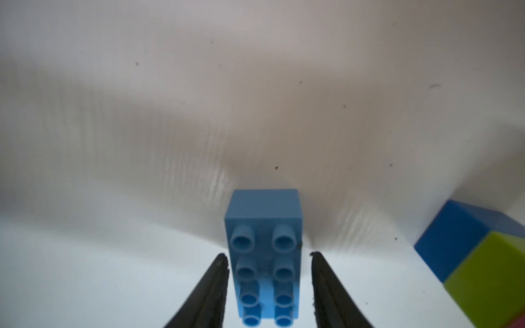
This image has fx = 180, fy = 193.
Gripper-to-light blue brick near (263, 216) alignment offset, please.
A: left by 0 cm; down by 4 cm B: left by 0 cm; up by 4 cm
B
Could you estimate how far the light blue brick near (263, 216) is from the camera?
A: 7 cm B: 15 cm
A
